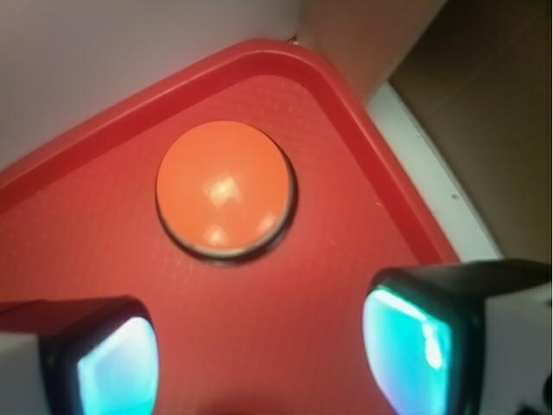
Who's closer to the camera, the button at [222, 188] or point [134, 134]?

The button at [222, 188].

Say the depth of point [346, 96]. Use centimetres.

18.5 cm.

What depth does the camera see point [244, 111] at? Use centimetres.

19.7 cm.

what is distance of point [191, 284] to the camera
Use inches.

7.0 in.

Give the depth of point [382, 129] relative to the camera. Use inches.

8.0 in.

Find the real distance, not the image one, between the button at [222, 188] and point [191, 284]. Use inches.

2.7 in.

